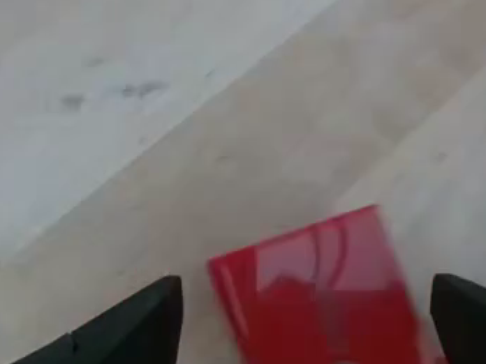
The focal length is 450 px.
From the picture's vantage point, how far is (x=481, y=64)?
5.97 inches

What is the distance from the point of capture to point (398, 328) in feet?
0.344

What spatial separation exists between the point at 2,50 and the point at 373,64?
110mm

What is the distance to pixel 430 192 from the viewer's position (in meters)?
0.141

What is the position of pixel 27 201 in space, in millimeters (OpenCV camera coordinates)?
(-59, 5, 125)

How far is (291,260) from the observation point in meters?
0.105

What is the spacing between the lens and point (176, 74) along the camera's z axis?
0.137 metres

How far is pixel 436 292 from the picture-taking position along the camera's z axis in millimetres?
102

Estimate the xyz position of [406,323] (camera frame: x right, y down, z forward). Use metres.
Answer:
(0.040, 0.034, 0.106)

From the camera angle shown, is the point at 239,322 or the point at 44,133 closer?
the point at 239,322

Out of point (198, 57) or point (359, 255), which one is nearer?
point (359, 255)

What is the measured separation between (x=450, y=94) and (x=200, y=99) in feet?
0.269

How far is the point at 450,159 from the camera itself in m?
0.144

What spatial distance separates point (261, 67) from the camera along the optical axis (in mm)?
141

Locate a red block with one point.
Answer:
[337, 325]

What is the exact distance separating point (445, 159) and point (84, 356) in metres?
0.123

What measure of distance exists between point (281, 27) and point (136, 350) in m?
0.107

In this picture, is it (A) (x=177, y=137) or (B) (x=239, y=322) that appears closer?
(B) (x=239, y=322)
